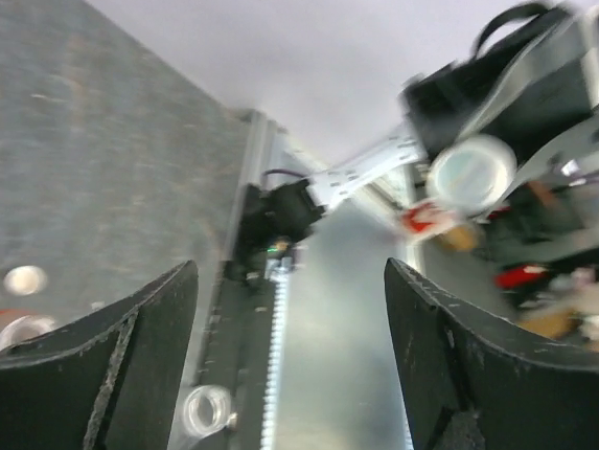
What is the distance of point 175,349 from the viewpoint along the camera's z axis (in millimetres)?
121

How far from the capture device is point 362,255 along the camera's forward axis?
3.041 ft

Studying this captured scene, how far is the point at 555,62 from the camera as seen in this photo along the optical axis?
0.709 feet

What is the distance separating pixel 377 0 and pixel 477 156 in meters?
0.59

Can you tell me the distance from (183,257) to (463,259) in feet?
10.40

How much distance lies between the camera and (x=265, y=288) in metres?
0.67

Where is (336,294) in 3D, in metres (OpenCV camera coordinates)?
(0.071, 0.135, 0.802)

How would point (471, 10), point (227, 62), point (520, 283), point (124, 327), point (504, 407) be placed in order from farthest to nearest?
point (520, 283), point (227, 62), point (471, 10), point (124, 327), point (504, 407)

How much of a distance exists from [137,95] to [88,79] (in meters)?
0.08

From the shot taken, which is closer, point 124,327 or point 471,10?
point 124,327

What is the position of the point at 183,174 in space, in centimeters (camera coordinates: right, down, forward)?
(-18.6, -8.1, 65.2)

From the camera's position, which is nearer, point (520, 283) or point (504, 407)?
point (504, 407)

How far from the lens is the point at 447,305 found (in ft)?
0.33

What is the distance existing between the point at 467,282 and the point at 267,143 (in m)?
2.85

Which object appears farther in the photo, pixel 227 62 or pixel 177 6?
pixel 227 62

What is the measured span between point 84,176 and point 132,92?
0.19 m

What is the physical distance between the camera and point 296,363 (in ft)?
2.15

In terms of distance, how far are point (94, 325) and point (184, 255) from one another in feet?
1.72

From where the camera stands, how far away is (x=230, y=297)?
0.62 m

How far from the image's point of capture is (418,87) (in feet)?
0.79

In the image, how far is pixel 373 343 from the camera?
0.82m

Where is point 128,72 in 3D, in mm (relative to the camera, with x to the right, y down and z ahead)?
(-280, -248, 655)

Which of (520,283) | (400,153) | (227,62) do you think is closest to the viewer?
(400,153)
